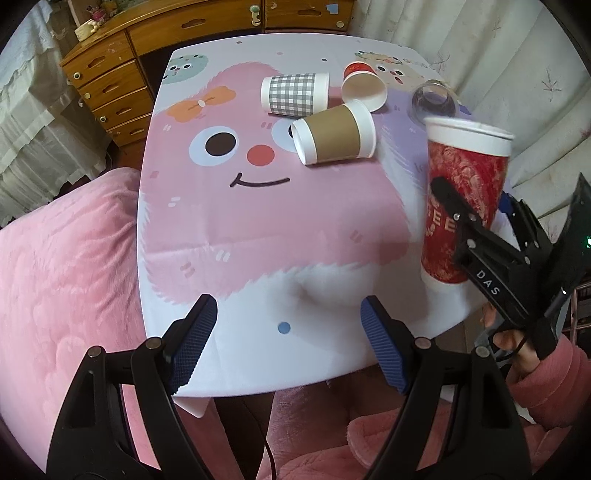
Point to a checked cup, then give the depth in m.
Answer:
(293, 94), 0.240 m

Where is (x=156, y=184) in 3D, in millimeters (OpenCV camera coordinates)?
(-171, -65, 249)

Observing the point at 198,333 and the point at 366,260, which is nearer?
the point at 198,333

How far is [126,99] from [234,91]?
82.0 cm

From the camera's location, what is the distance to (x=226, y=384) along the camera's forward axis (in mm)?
193

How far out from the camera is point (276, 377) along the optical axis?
19.9cm

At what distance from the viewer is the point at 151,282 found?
0.216 m

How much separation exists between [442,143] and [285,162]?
18.0 centimetres

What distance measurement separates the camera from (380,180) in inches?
10.69

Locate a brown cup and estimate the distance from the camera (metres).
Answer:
(334, 134), 0.223 metres

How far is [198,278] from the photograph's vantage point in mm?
222

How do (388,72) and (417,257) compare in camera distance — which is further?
(388,72)

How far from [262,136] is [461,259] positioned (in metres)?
0.263

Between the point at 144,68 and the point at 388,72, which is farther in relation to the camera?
the point at 144,68

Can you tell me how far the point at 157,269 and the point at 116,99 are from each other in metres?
0.978

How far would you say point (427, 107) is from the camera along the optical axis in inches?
11.13

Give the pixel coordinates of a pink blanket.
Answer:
(62, 266)

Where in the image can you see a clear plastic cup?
(434, 99)

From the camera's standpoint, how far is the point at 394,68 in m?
0.371

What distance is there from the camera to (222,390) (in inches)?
7.49

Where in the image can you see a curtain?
[535, 85]

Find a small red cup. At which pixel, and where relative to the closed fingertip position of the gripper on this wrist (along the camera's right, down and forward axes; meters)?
(364, 86), offset (0.109, -0.252, 0.138)

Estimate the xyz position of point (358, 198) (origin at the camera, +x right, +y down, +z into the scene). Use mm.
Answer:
(82, -44, 261)
